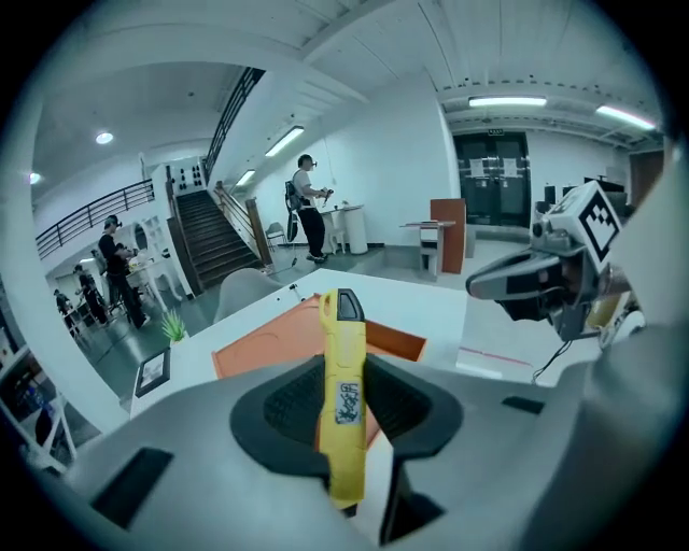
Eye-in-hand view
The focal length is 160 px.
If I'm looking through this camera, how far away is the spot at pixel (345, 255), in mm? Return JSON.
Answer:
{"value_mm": 2834}
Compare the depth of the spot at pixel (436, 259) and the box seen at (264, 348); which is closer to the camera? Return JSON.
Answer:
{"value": "box seen at (264, 348)"}
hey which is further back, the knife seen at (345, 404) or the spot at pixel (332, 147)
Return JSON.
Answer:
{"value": "spot at pixel (332, 147)"}
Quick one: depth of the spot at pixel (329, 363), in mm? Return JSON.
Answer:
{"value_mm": 97}
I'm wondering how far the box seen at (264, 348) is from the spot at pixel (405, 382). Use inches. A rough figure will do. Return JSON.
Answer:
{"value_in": 10}
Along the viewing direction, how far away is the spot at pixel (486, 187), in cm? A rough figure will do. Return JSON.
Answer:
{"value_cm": 269}
